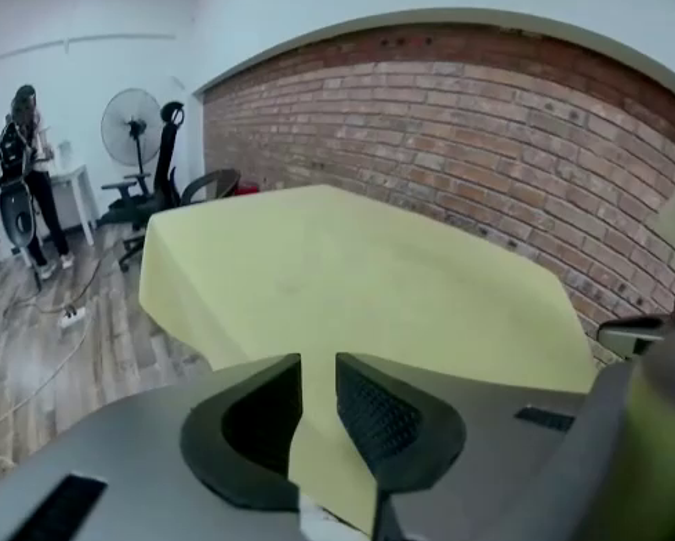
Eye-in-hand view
**For the spot at pixel (449, 191) and the spot at pixel (370, 425), whose distance to the camera is larger? Answer in a sentence.**
From the camera's viewpoint, the farther of the spot at pixel (449, 191) and the spot at pixel (370, 425) is the spot at pixel (449, 191).

**For the spot at pixel (358, 284) and the spot at pixel (135, 331), whose distance to the camera is larger? Answer in a sentence.**
From the camera's viewpoint, the farther of the spot at pixel (358, 284) and the spot at pixel (135, 331) is the spot at pixel (135, 331).

**For the spot at pixel (239, 268) and the spot at pixel (249, 164), whose distance to the camera is larger? Answer in a sentence.**
From the camera's viewpoint, the farther of the spot at pixel (239, 268) and the spot at pixel (249, 164) is the spot at pixel (249, 164).

**Could you estimate how far the spot at pixel (359, 382) is from the camera? (in cm) Answer in a sentence.**
The camera's distance to the spot at pixel (359, 382) comes out to 9.4 centimeters.

**how far is it the spot at pixel (358, 284) to the spot at pixel (449, 191)
(in cm) Answer in a sentence.**
Measured point to point, the spot at pixel (358, 284) and the spot at pixel (449, 191) are 66.1 centimeters apart.

